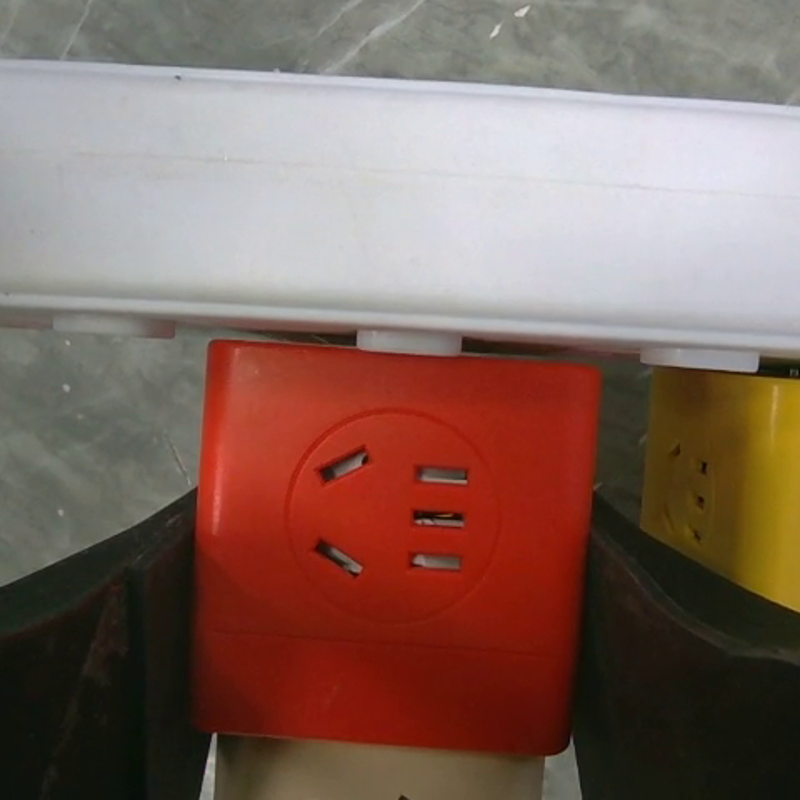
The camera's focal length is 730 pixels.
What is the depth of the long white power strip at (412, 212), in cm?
8.5
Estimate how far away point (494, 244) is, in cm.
8.4
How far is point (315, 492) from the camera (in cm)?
10.5
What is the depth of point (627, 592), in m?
0.089
